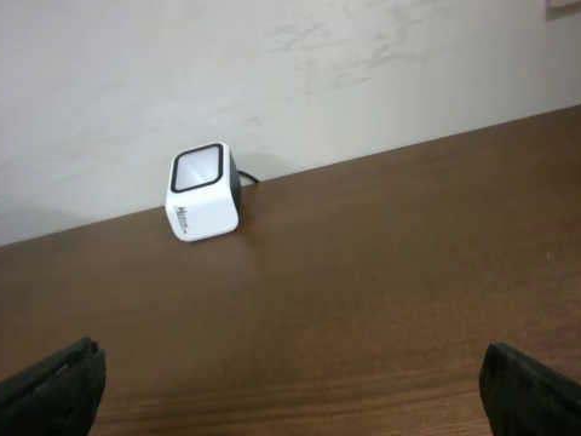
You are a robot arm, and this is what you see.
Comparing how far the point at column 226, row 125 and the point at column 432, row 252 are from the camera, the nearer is the point at column 432, row 252.
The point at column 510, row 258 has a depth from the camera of 34.4 cm.
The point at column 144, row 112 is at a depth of 59.5 cm.
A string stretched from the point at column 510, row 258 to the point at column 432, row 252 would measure 6.6 cm.
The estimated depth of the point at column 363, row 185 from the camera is 53.4 cm.
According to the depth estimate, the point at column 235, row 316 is 37.6 cm from the camera.
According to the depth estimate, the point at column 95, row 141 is 61.8 cm from the camera.
